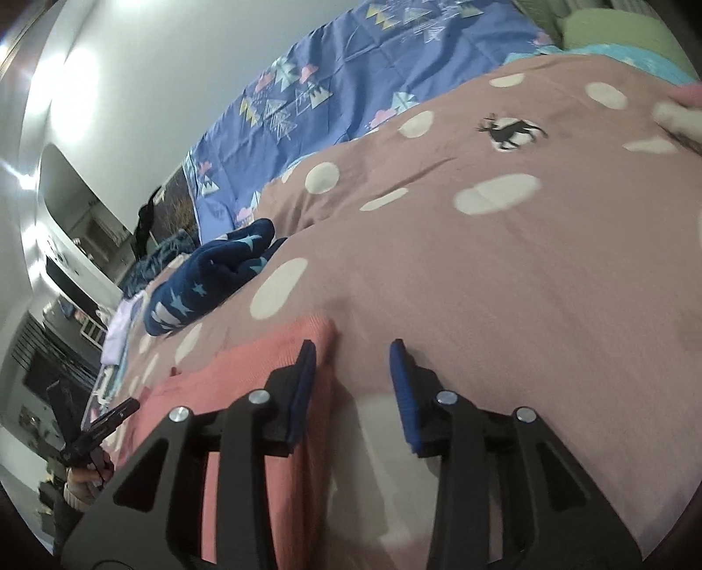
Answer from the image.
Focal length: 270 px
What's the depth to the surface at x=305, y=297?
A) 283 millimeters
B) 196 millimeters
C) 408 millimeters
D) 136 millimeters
B

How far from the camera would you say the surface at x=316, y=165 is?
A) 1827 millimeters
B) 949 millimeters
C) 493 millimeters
C

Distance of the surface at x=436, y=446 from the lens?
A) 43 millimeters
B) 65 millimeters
B

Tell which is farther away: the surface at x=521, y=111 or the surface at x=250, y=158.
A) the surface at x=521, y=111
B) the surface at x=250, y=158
B

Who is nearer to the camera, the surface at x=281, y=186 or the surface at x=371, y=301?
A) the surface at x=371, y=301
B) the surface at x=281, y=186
A

